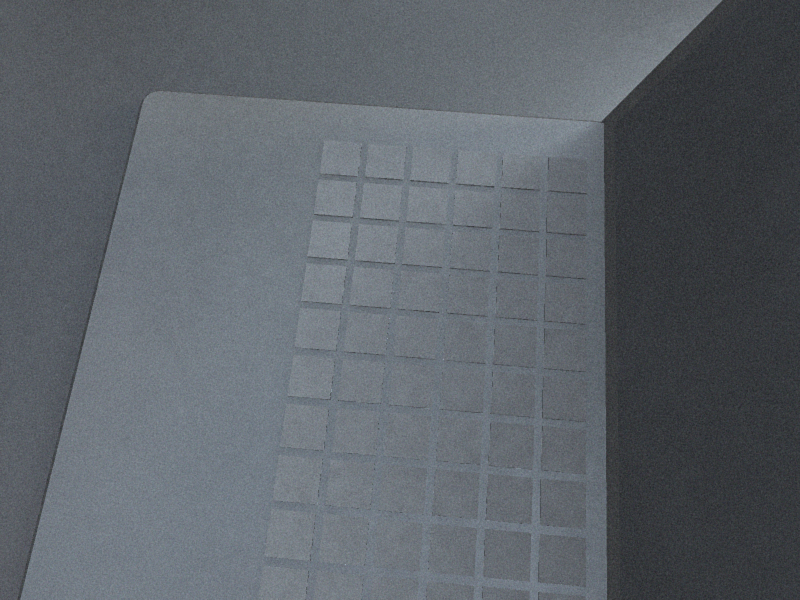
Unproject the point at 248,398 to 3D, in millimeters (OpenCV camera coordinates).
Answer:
(-57, 37, 278)

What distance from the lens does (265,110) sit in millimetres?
323

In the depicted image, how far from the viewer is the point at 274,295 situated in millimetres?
293

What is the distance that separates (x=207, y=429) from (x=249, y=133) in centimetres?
12.7

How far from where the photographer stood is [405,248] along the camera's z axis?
29.8cm

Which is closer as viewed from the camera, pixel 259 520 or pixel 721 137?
pixel 721 137

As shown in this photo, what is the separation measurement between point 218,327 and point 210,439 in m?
0.04

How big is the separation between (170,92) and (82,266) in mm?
85

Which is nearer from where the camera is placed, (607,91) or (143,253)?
(143,253)

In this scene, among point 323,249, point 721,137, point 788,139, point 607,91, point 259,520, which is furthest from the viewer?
point 607,91

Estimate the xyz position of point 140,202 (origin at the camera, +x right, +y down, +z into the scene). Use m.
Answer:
(-0.107, -0.040, 0.307)

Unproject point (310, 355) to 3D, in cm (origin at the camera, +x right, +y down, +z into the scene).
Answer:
(-3.4, 2.1, 28.4)

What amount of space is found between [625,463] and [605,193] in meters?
0.11

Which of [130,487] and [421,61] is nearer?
[130,487]

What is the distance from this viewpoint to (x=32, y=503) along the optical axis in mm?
277

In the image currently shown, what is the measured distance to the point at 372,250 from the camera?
0.978ft

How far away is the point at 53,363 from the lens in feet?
0.97

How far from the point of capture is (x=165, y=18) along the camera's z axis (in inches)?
13.98

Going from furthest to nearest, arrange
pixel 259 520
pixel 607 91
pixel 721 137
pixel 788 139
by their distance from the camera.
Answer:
pixel 607 91 > pixel 259 520 > pixel 721 137 > pixel 788 139

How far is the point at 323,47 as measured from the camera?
0.35 metres

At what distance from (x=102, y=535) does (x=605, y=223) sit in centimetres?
22.4

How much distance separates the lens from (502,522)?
0.861 feet

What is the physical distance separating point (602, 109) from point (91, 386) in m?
0.25
